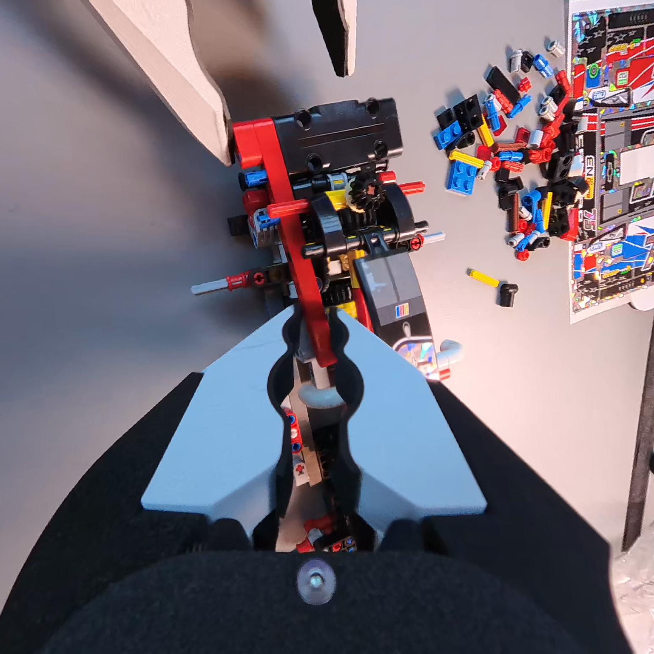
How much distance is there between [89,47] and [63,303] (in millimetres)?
100

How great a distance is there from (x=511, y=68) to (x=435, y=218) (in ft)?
0.313

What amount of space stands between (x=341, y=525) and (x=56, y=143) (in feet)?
0.746

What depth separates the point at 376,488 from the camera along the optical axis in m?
0.067

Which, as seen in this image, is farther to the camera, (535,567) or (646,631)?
(646,631)

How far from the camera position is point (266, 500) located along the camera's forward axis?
69 mm

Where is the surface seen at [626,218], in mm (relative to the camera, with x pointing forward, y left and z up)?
(268, -224, 81)

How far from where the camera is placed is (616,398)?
31.3 cm

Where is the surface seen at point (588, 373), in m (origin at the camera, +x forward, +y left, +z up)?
(0.291, -0.218, -0.040)

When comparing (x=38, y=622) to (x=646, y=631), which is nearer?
(x=38, y=622)

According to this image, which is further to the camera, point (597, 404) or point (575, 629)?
point (597, 404)

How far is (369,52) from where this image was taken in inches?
6.98

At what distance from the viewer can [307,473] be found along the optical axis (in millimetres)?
189

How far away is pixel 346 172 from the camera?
0.146 meters

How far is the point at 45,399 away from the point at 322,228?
0.462 feet

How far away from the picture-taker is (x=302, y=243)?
0.136 meters

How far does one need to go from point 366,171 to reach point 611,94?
21.7 centimetres

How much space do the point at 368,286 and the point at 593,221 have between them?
0.229m

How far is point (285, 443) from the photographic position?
0.244 ft

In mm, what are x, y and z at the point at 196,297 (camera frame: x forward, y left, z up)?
(164, 64, 14)

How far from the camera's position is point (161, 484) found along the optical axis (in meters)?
0.065
